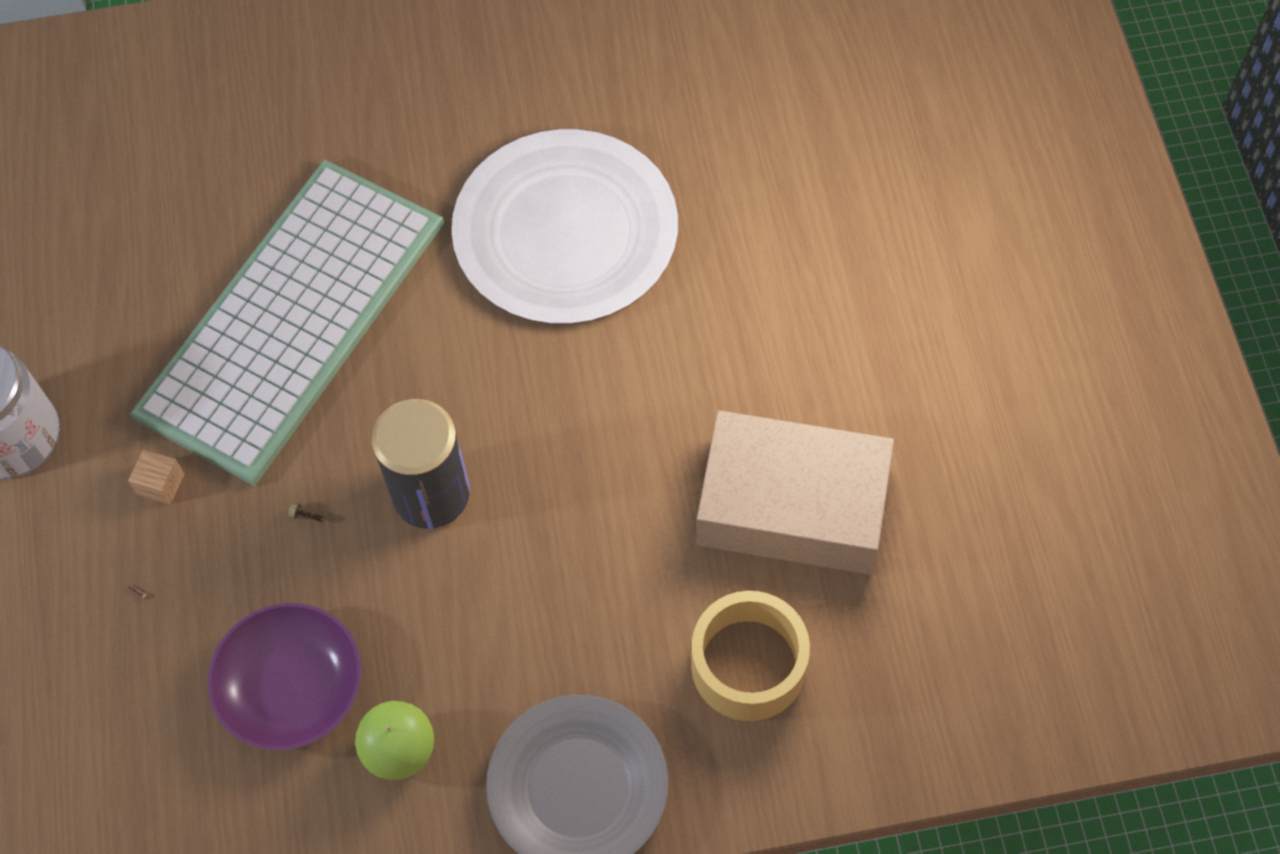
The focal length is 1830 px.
The direct distance between the bolt seen at x=298, y=511 and the plate seen at x=577, y=779 works out to 1 foot.
The depth of the plate seen at x=577, y=779 is 5 feet.
The scene depth at the keyboard seen at x=287, y=321 is 5 feet.
Compared with the box seen at x=794, y=492, the surface at x=192, y=27 is farther from the lens by 1 foot.
The surface at x=218, y=324 and the box seen at x=794, y=492 are 2 feet apart.
